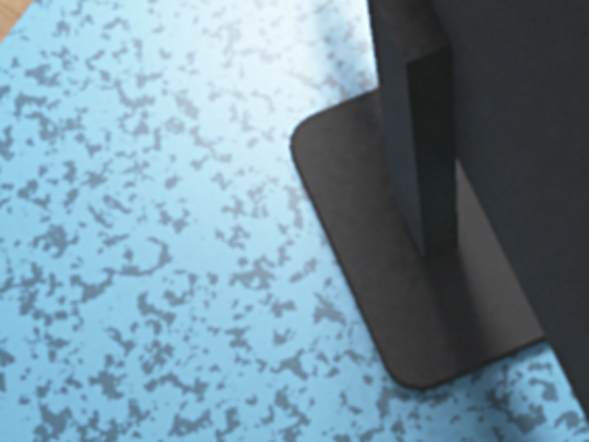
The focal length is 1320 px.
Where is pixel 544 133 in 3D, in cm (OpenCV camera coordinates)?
(10.3, -3.6, 54.4)

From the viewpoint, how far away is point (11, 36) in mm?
1015

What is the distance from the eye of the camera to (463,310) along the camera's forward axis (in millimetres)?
876

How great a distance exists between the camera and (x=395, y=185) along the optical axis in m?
0.89

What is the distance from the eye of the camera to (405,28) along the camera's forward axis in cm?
65.4

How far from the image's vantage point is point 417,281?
0.89 meters

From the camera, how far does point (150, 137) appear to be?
0.97 metres

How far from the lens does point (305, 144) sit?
3.079 ft

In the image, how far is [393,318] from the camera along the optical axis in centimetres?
88.0

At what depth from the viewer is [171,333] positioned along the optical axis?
0.91 metres
